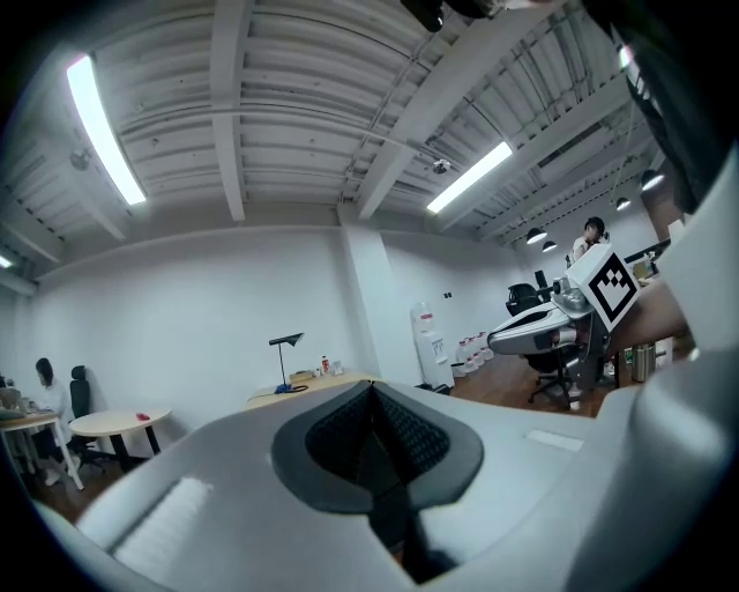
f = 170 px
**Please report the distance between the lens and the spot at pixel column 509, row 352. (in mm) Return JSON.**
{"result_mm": 172}

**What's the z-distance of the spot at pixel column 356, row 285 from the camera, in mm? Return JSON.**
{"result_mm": 2181}

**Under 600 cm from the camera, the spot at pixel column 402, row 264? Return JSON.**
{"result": true}

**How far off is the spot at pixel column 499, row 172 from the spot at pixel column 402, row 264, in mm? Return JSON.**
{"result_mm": 2187}

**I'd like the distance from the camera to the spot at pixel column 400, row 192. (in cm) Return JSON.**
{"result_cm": 250.5}

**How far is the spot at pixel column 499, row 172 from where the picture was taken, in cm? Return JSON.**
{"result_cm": 198.7}

